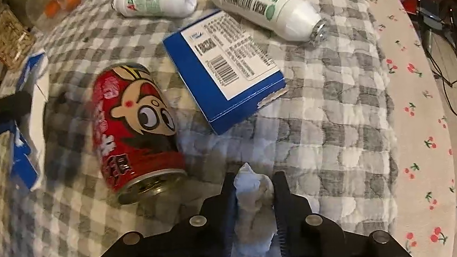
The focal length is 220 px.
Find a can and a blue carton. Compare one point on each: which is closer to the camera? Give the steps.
Can: at (141, 159), depth ~ 10.0 cm
Blue carton: at (231, 78), depth ~ 13.6 cm
Depths: 10.0 < 13.6
Answer: can
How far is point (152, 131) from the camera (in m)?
0.112
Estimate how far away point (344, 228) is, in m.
0.117
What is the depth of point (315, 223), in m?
0.074
